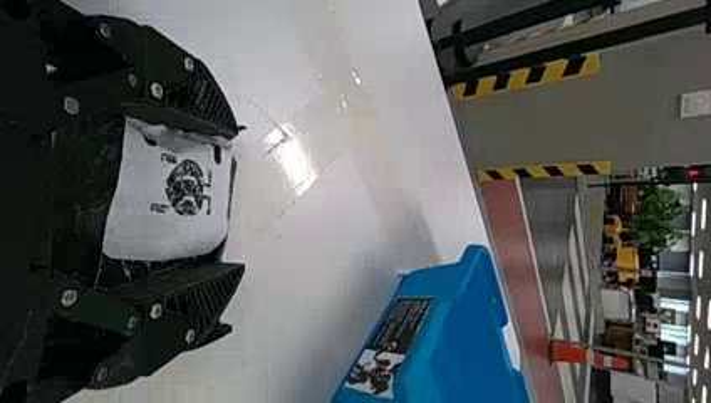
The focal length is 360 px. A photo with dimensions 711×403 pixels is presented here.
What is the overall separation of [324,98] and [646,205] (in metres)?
7.113

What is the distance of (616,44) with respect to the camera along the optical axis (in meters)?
1.200

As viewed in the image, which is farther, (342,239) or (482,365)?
(482,365)

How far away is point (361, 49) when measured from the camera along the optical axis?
319 millimetres

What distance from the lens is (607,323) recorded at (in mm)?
5958

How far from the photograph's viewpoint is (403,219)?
355mm

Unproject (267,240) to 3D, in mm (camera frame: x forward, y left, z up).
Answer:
(237, 58, -27)

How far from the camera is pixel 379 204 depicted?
0.331 meters

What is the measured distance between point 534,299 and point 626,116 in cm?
211.8

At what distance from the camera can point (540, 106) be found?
2.152m

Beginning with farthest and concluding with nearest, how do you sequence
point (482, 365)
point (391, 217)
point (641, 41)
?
1. point (641, 41)
2. point (482, 365)
3. point (391, 217)

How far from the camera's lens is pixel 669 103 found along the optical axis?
1.812 metres

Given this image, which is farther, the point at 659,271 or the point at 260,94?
the point at 659,271

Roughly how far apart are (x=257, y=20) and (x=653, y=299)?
25.036ft

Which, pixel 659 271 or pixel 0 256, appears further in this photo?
pixel 659 271

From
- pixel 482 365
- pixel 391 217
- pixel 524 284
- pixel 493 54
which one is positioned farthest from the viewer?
pixel 524 284

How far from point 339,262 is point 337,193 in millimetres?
54

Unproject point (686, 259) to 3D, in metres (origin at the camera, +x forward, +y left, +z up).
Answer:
(5.728, -5.270, -0.944)

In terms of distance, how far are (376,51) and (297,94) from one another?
0.382 feet

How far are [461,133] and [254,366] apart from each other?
2.427 metres

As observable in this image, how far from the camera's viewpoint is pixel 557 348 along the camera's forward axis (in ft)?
13.732

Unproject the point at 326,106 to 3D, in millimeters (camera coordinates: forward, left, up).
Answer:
(281, 23, 73)

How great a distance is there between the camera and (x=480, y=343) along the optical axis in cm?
39.6
